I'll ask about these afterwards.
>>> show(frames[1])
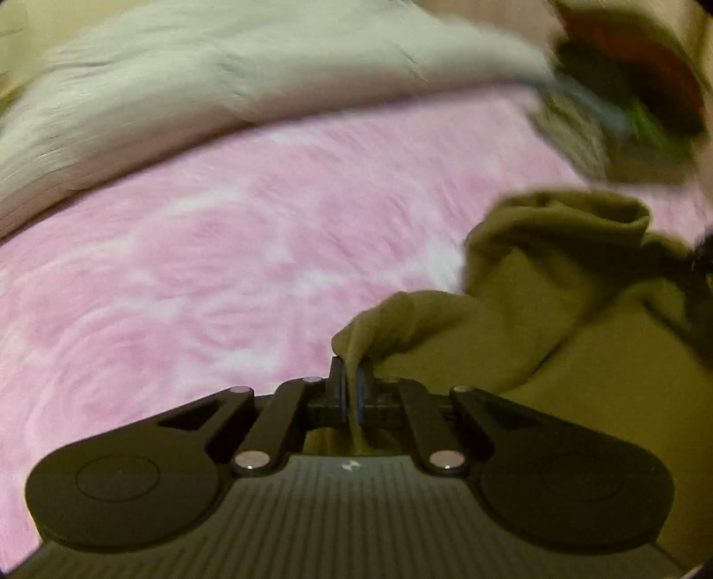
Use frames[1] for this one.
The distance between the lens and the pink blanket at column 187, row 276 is 0.260m.
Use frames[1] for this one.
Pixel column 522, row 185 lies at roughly 0.354m from the camera.
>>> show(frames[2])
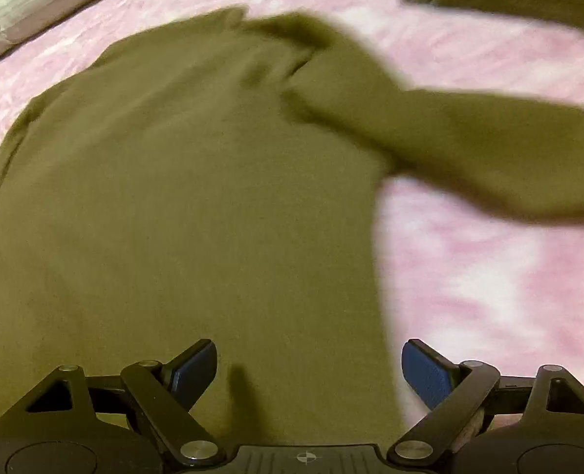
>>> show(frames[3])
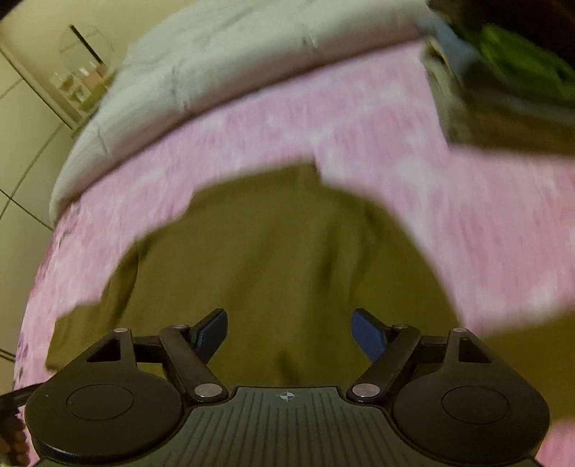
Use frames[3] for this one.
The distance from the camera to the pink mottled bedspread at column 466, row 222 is 0.200m.
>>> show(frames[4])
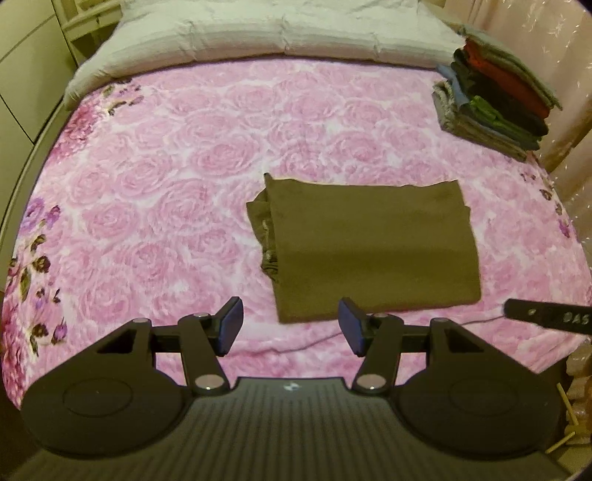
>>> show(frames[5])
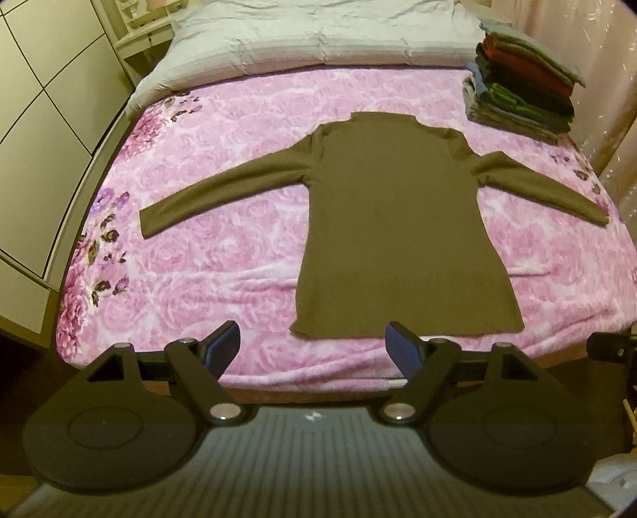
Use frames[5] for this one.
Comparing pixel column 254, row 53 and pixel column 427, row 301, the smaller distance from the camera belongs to pixel column 427, row 301.
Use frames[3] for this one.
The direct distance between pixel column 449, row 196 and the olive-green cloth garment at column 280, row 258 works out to 0.174m.
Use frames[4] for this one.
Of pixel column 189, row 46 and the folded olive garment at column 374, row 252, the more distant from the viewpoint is pixel column 189, row 46.
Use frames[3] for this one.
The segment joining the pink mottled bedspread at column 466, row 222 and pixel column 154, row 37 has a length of 1.347m.
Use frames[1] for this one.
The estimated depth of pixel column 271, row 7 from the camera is 0.716m.
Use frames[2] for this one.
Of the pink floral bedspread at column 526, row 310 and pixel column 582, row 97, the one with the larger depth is pixel column 582, row 97.
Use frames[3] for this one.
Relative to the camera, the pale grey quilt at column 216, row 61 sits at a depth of 0.434m.
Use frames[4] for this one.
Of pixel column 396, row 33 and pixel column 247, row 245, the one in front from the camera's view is pixel column 247, row 245.
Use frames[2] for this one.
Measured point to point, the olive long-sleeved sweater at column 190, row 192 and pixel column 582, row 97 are 0.311m apart.
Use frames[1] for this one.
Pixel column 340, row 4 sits 0.722m from the camera.
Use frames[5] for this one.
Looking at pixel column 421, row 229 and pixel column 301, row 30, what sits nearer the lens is pixel column 421, row 229.
